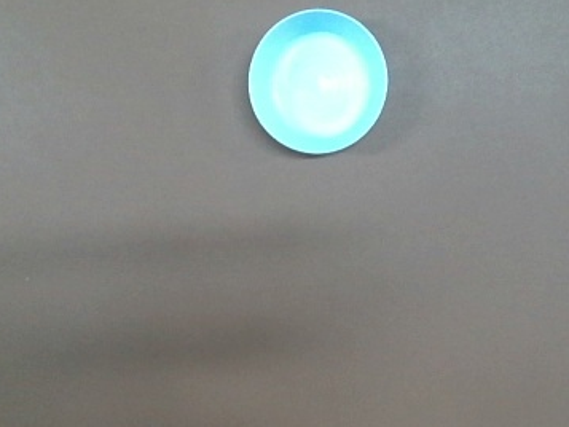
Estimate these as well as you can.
Question: Is the blue bowl small enough across to fit a 7 cm opening?
Answer: no

